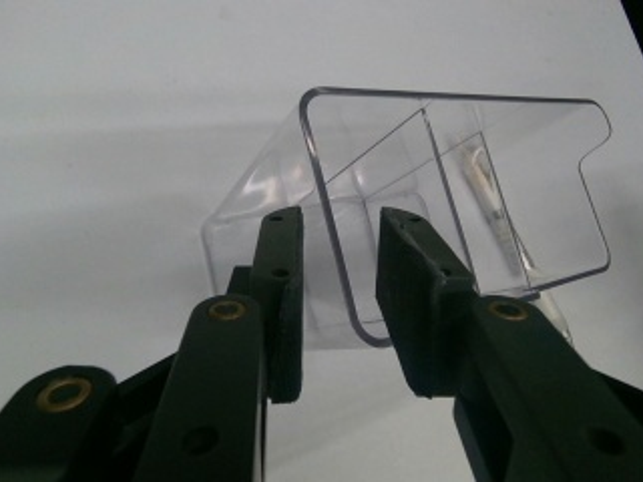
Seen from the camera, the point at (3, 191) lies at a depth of 156 millimeters.
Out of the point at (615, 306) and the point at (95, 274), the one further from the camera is the point at (615, 306).
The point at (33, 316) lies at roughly 151 millimeters from the camera.
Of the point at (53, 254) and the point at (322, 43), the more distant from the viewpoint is the point at (322, 43).
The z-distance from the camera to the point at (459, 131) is 151 millimeters.
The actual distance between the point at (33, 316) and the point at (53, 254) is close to 23 millimeters.
